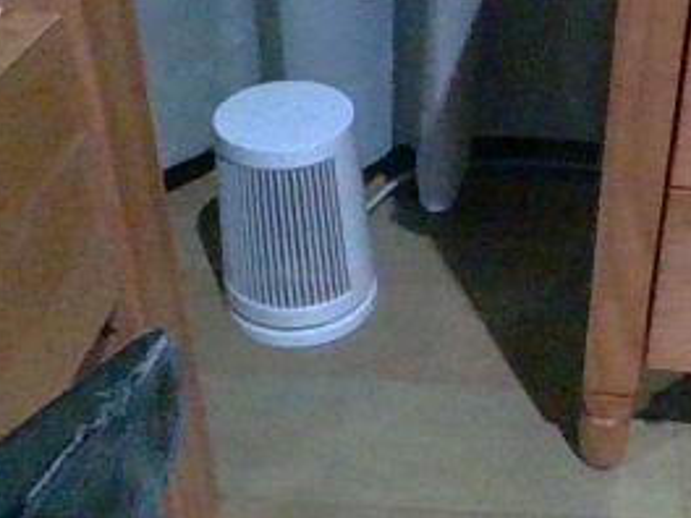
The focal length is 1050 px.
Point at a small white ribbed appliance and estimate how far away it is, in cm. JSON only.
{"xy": [294, 210], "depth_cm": 82.1}
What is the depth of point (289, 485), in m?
0.745
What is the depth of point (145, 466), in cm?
8.8
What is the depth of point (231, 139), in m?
0.815
